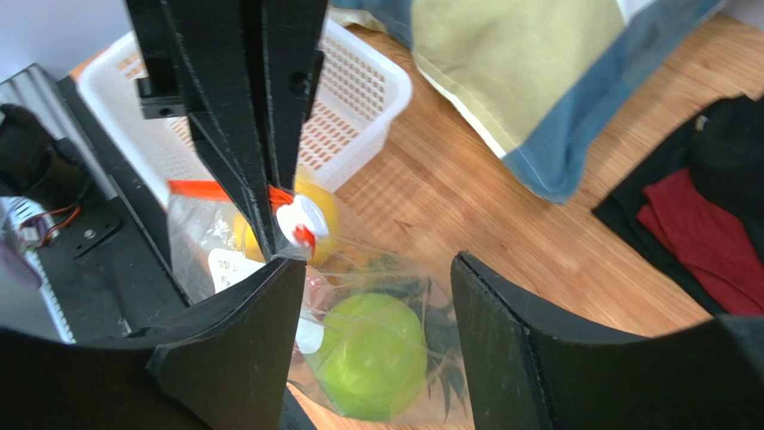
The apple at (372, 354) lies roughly 10.0 cm from the fingertips.
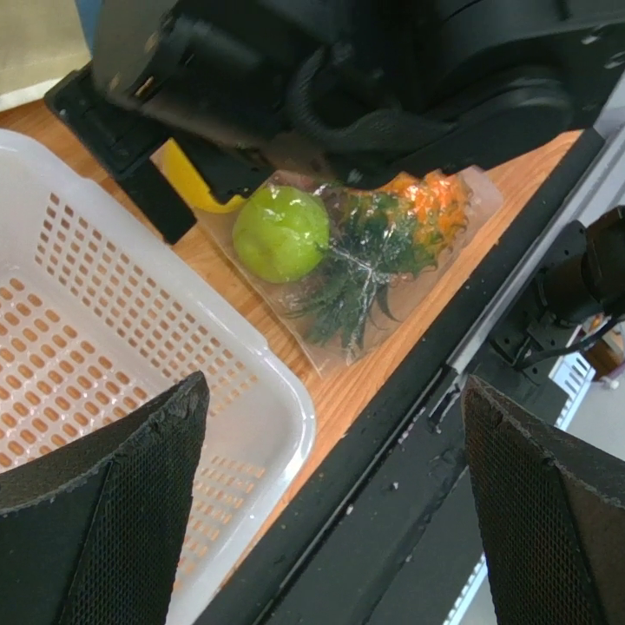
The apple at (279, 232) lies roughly 27.2 cm from the fingertips.
